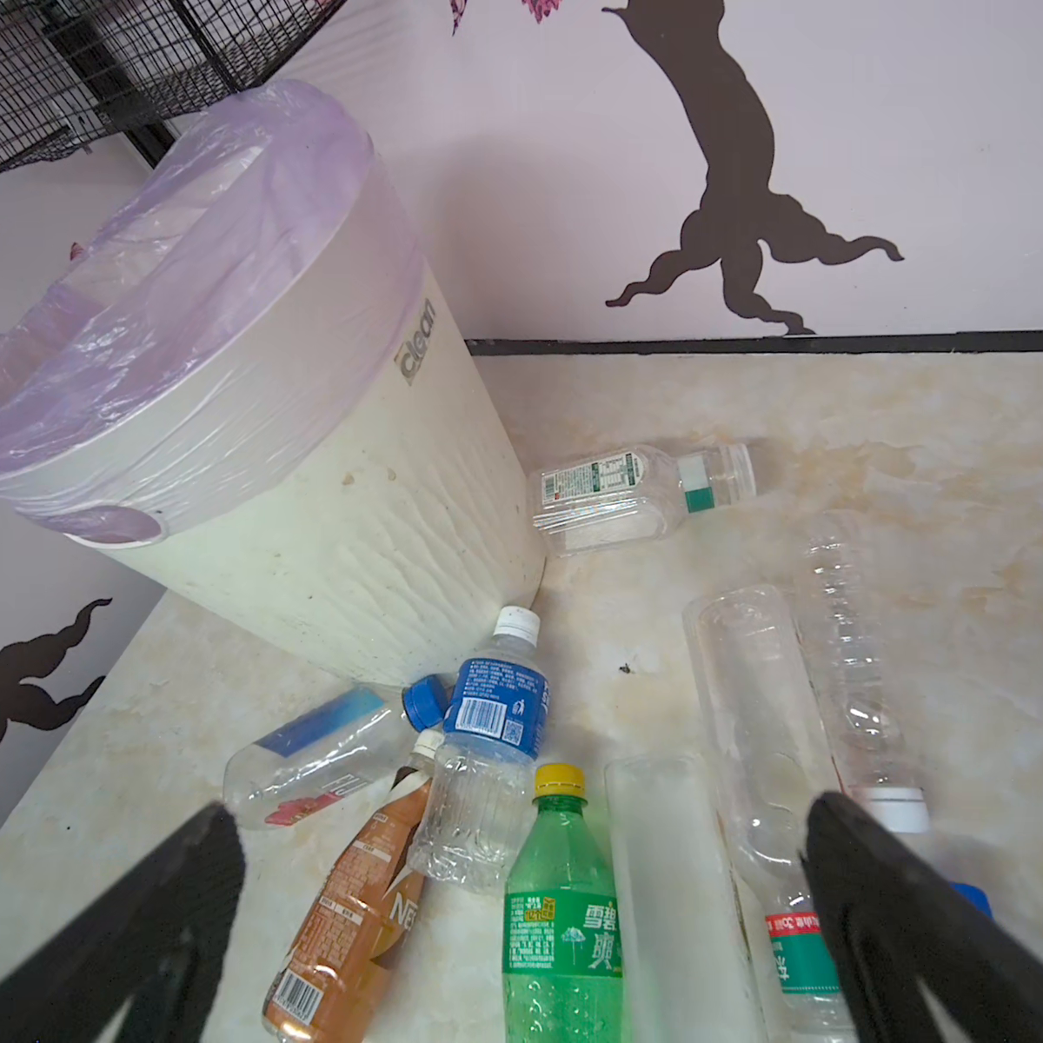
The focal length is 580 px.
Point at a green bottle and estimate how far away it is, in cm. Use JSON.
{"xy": [565, 1001], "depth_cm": 27.1}
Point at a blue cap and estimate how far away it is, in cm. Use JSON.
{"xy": [426, 700], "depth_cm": 40.7}
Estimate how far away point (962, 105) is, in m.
0.381
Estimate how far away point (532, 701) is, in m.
0.370
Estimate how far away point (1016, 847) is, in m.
0.283
